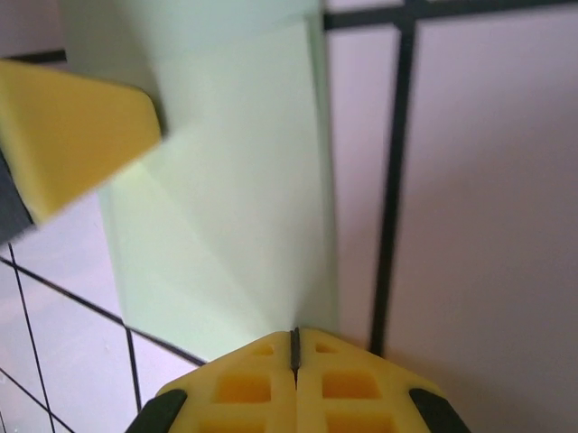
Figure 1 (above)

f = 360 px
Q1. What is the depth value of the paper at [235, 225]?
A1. 9.8 cm

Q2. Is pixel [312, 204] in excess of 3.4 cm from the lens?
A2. yes

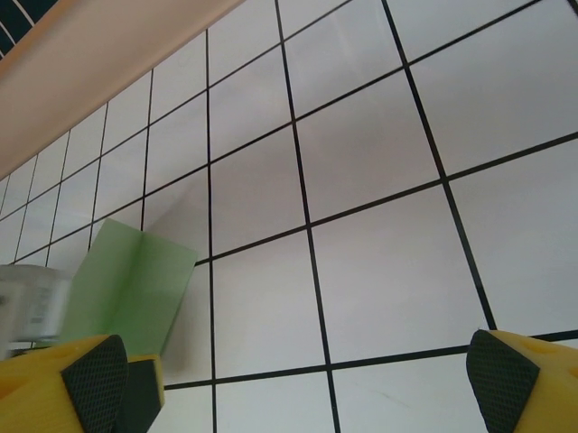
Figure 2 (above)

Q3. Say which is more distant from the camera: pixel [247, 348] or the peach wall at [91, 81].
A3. the peach wall at [91, 81]

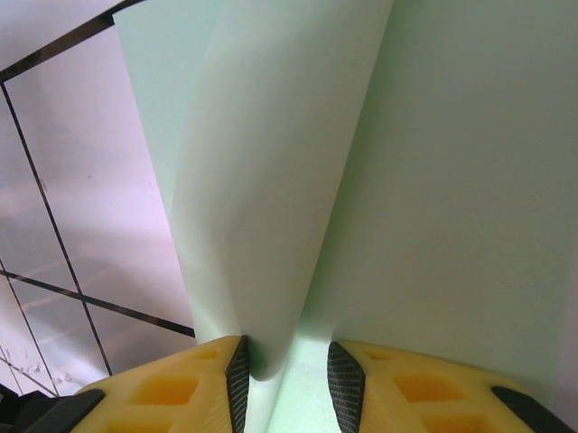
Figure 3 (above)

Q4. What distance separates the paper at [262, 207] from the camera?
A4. 8.6 cm

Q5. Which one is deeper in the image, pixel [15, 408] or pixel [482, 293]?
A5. pixel [15, 408]

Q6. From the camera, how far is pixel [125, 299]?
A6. 14.5 cm

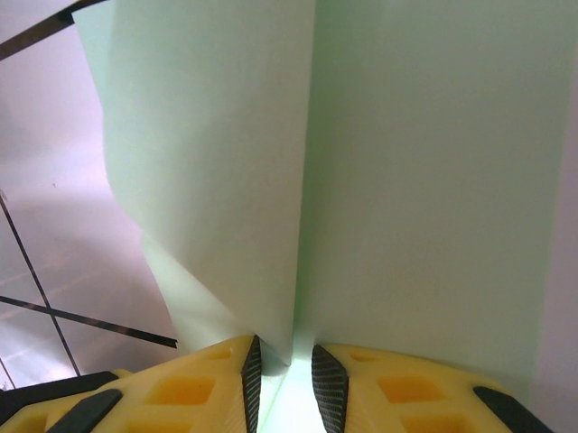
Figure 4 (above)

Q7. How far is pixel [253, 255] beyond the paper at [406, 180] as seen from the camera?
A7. 2.5 cm

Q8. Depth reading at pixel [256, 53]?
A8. 6.6 cm

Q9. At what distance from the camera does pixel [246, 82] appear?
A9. 6.9 cm

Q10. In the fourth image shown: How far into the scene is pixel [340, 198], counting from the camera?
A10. 6.8 cm

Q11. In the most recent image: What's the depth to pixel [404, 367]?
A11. 7.0 cm

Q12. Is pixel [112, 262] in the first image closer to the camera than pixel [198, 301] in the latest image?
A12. no

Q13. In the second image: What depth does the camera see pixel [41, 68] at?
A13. 50.4 cm

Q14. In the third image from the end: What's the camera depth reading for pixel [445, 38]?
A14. 25.6 cm

